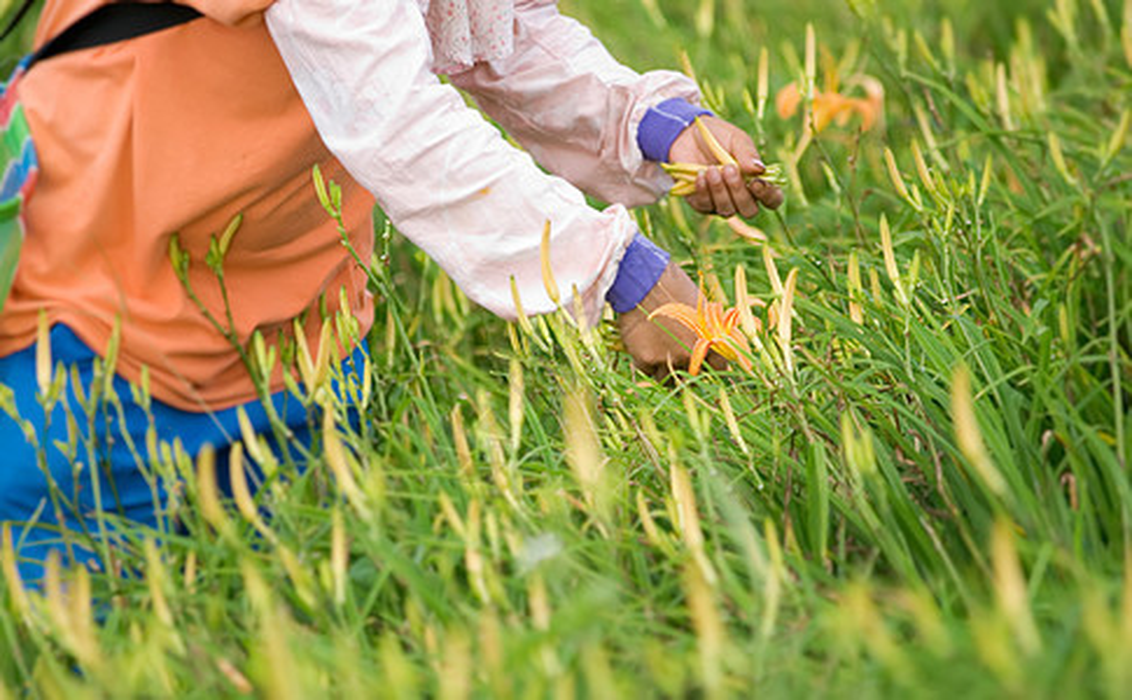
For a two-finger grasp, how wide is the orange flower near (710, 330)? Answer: 0.3 ft
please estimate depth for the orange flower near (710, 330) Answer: 6.3 ft
